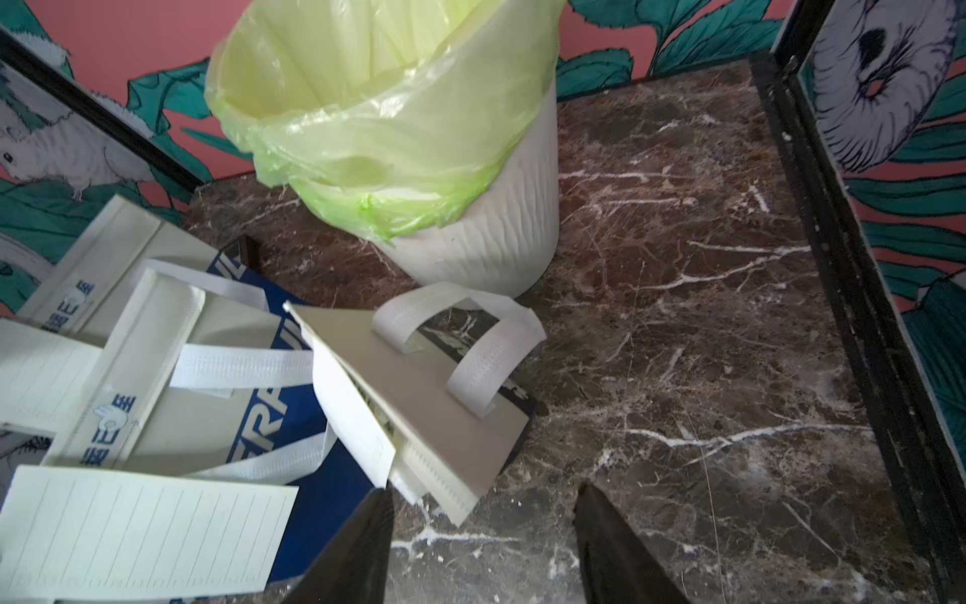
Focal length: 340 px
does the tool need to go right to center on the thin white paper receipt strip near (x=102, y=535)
No

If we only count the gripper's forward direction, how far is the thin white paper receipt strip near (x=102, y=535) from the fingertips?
About 5.9cm

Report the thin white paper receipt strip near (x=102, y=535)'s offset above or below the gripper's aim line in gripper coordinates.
Down by 11.3cm

